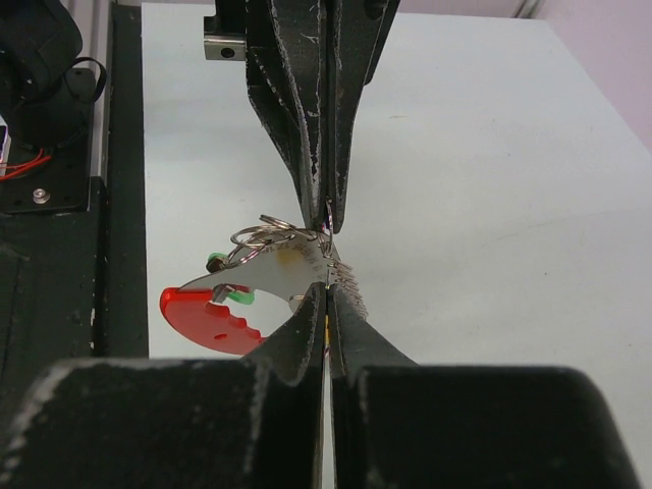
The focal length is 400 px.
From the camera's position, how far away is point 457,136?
0.524 metres

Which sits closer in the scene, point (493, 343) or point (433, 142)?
point (493, 343)

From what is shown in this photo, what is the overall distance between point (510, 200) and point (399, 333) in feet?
0.769

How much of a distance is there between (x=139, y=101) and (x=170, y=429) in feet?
1.701

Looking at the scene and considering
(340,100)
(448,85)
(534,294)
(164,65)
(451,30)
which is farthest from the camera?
(451,30)

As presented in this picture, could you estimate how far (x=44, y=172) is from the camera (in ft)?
1.251

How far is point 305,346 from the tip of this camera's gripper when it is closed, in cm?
6.3

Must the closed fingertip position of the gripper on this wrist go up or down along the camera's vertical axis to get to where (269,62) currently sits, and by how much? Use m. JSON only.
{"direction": "up", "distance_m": 0.094}

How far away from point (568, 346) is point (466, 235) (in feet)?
0.493

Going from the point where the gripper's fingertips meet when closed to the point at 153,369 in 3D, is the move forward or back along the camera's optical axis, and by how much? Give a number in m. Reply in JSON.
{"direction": "back", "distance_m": 0.115}

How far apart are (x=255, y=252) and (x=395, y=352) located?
92mm

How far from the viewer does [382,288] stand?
1.287 ft

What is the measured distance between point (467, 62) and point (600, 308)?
40.8 centimetres

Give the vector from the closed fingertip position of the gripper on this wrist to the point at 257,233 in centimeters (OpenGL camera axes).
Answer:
(-2.9, 2.2, -1.4)

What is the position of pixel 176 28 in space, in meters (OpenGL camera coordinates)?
(-0.213, 0.302, -0.545)

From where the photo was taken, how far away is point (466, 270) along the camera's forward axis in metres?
0.419

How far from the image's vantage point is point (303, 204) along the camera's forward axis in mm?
166

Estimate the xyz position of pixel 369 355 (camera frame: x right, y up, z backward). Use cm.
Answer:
(0.8, -2.2, -8.1)

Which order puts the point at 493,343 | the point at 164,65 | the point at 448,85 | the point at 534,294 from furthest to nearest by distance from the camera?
the point at 448,85, the point at 164,65, the point at 534,294, the point at 493,343

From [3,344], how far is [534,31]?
86.2 cm

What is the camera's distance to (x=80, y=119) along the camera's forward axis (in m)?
0.404

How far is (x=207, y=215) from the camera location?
40.0 centimetres

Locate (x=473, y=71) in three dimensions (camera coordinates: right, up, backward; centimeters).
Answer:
(21.8, 26.7, -60.4)

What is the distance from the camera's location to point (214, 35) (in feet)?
0.586

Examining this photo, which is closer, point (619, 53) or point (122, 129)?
point (122, 129)

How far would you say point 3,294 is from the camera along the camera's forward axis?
32.2 centimetres
